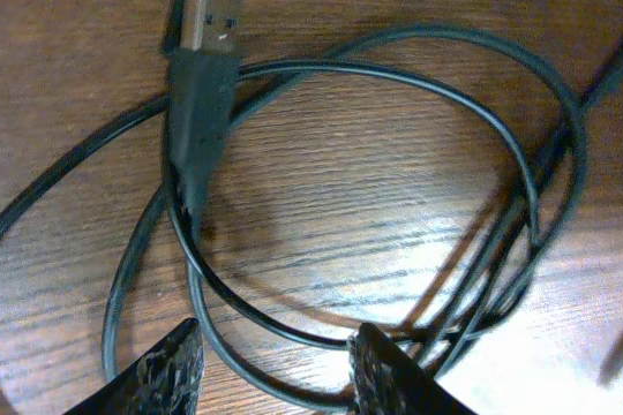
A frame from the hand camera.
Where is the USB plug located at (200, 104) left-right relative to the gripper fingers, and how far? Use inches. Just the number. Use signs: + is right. -0.7
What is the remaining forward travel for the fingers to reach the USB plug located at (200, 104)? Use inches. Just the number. 0.5
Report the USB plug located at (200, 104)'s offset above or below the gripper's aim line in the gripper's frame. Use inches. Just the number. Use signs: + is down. -2.2
